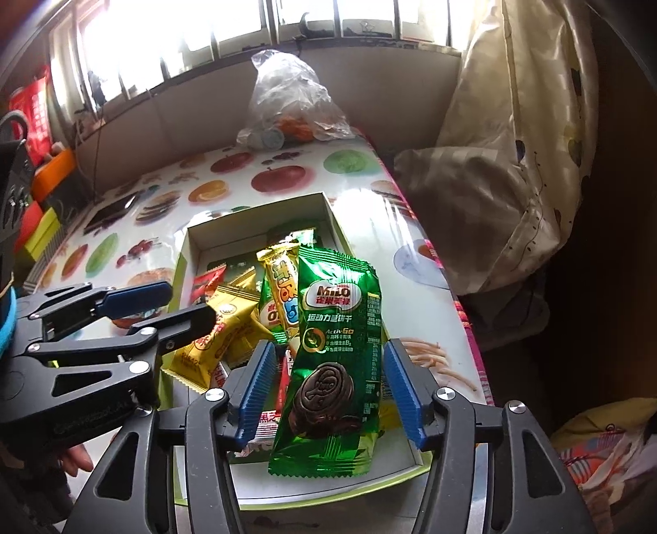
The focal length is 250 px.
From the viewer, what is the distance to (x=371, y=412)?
11.1cm

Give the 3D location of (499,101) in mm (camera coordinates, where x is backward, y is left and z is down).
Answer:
(-357, -384, -397)

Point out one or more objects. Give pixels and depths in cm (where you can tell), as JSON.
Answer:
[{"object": "cream curtain", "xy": [505, 156], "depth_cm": 37.5}, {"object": "phone", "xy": [109, 214]}, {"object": "green Milo biscuit pack", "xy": [337, 341], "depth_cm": 12.1}]

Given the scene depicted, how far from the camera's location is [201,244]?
0.793 ft

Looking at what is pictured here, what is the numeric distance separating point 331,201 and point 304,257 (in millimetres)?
165

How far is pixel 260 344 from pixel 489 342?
57.5 cm

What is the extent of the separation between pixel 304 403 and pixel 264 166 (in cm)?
38.1

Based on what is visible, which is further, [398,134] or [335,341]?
[398,134]

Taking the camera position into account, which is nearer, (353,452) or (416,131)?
(353,452)

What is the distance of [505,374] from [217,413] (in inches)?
28.09

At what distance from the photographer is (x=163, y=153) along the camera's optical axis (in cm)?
49.3

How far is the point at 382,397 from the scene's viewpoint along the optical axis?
0.13 m

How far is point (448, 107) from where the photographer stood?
0.47 meters

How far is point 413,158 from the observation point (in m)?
0.52

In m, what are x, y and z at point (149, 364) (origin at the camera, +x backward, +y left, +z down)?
(-0.071, 0.064, 0.031)

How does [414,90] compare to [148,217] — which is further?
[414,90]

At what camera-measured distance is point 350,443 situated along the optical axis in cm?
10.4

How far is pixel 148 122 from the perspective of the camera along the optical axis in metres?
0.43
